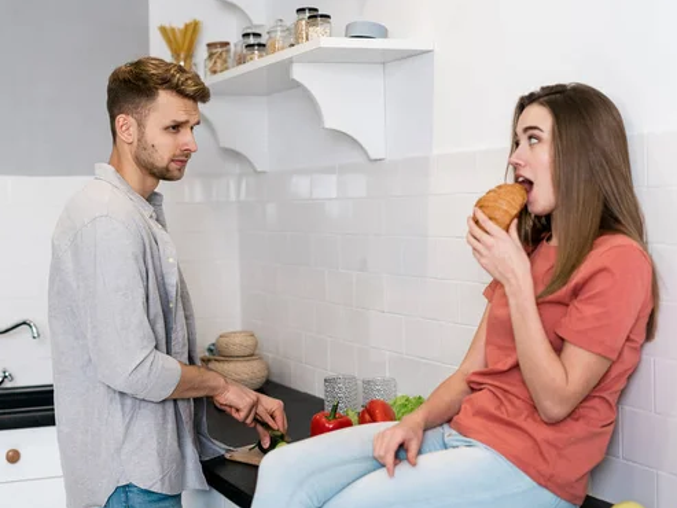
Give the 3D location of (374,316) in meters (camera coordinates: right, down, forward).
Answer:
(0.10, 0.18, 2.88)

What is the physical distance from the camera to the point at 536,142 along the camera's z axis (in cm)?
192

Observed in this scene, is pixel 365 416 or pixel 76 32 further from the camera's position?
pixel 76 32

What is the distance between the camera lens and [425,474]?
1.80 meters

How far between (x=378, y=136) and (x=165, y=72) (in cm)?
76

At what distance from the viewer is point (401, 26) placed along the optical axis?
271cm

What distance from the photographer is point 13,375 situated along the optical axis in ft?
11.1

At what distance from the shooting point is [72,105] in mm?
3440

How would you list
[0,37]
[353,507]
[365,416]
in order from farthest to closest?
[0,37], [365,416], [353,507]

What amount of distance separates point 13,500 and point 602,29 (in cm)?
212

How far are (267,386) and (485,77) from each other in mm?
1450

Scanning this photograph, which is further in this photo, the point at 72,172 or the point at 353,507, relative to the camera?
the point at 72,172

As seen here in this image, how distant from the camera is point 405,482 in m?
1.80

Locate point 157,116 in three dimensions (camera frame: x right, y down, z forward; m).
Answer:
(-0.39, -0.30, 2.21)

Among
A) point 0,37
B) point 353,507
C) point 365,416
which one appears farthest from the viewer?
point 0,37

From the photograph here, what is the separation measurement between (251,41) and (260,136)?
525mm

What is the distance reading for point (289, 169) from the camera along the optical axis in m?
3.33

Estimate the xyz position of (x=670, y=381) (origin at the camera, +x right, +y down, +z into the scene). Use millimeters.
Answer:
(610, 233, 1890)

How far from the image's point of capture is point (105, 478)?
2.07 m

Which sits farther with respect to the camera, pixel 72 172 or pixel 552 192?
pixel 72 172

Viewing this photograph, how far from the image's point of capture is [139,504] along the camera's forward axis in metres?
2.09

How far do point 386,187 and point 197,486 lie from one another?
1.01 m

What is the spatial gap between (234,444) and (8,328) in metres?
1.10
